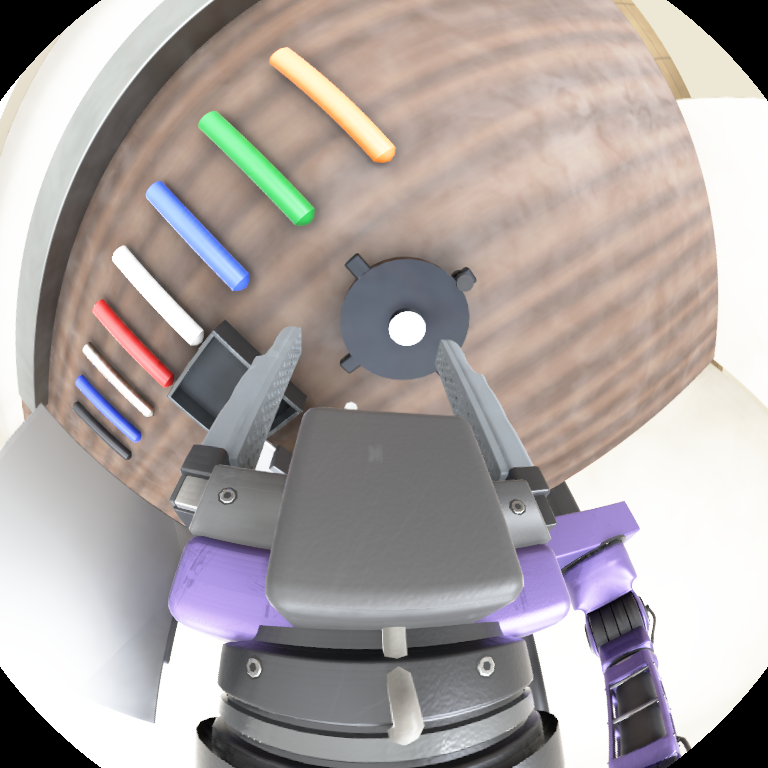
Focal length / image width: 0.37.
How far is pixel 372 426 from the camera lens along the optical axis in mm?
47

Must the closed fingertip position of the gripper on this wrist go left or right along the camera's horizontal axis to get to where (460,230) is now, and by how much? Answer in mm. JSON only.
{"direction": "right", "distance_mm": 65}

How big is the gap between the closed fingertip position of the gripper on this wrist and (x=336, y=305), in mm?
70

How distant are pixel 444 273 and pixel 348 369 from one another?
0.097m

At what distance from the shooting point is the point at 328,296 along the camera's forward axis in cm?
21.3

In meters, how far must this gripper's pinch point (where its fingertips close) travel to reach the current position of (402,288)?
0.045

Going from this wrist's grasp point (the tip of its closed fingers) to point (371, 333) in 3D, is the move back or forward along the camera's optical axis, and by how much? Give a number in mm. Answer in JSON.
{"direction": "forward", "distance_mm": 29}

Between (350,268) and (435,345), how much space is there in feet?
0.263

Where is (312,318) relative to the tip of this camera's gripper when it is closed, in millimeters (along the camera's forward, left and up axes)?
(55, 49, 30)

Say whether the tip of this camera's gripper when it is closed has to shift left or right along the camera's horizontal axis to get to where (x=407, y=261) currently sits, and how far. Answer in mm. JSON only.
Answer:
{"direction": "right", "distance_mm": 23}

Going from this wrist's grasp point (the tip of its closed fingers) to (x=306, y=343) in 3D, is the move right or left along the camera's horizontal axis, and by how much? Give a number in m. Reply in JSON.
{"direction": "left", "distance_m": 0.057}

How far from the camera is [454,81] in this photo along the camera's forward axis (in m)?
0.119

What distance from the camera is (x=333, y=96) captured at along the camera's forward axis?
116 mm

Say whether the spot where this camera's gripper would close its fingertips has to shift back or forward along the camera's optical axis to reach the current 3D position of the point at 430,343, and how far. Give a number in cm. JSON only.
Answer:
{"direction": "forward", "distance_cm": 3.4}

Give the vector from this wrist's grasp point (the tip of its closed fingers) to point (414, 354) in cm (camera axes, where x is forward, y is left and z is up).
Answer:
(3.9, -3.0, -0.1)

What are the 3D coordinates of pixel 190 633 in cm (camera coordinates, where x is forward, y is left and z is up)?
(89.9, 107.6, -138.8)

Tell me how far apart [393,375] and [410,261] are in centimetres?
8.5

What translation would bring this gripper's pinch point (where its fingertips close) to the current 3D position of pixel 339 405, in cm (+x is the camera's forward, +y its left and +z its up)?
(10.4, 3.4, -4.3)

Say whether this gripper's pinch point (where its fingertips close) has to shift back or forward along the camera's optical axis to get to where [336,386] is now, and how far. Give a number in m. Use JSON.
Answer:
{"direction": "forward", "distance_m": 0.092}

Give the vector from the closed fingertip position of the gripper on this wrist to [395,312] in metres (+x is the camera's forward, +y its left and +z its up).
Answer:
(0.019, -0.016, 0.025)
